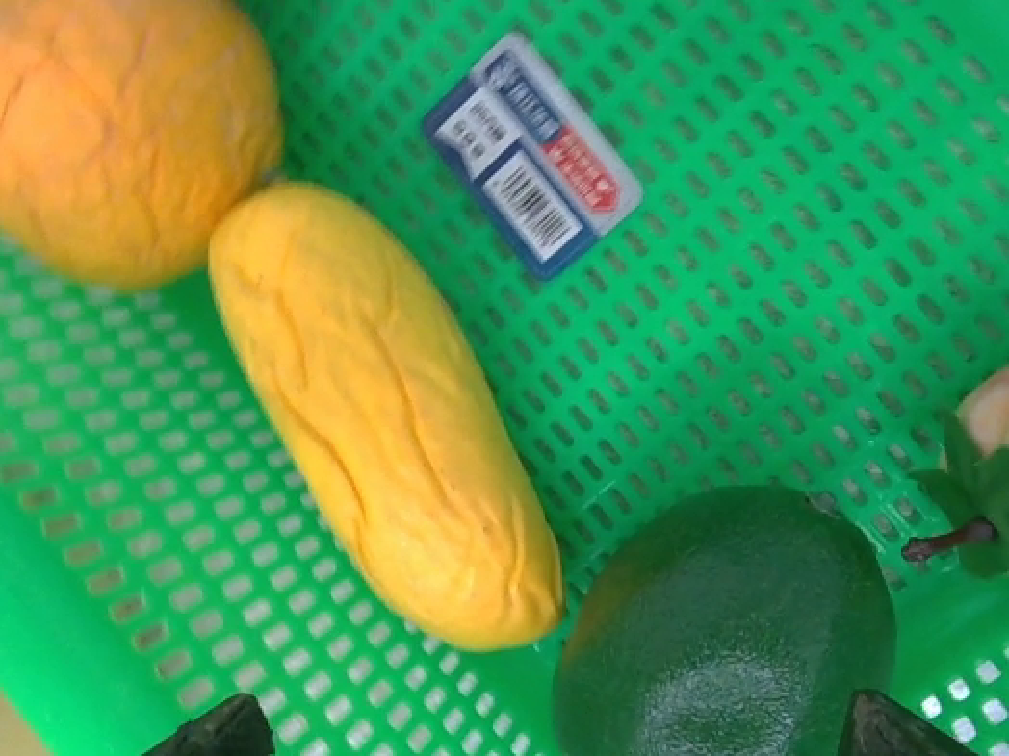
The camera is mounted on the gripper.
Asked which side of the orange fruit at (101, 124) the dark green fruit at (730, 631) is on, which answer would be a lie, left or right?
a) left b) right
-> a) left
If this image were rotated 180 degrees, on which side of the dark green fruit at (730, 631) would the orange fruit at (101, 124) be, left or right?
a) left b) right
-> b) right
